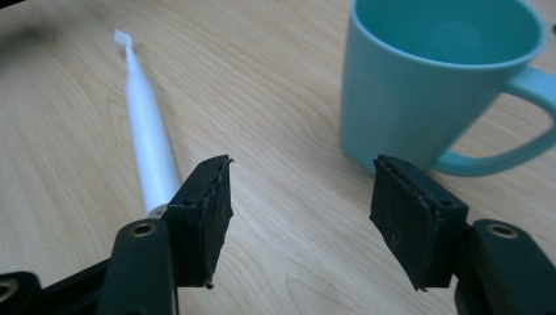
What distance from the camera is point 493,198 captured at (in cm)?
18.9

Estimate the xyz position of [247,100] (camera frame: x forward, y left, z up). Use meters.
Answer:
(0.253, 0.027, 0.050)

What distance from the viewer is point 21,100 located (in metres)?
0.27

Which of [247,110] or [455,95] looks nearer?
[455,95]

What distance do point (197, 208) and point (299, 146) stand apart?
0.16m

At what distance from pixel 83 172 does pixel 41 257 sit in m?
0.06

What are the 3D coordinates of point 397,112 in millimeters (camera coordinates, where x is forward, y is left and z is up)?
(146, -62, 23)

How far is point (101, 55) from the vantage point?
30.3cm

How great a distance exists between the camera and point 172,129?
0.24 meters

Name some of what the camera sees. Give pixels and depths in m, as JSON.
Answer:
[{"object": "mug", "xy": [433, 79], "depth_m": 0.123}, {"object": "toothbrush", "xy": [150, 138], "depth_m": 0.206}]

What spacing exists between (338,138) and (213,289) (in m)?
0.14

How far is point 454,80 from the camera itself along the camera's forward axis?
0.12 metres

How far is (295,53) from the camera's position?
292mm

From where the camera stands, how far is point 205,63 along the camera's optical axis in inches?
11.30

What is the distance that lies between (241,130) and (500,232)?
190mm

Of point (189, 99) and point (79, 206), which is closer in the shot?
point (79, 206)

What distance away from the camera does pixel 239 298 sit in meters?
0.16

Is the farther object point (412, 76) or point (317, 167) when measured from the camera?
point (317, 167)
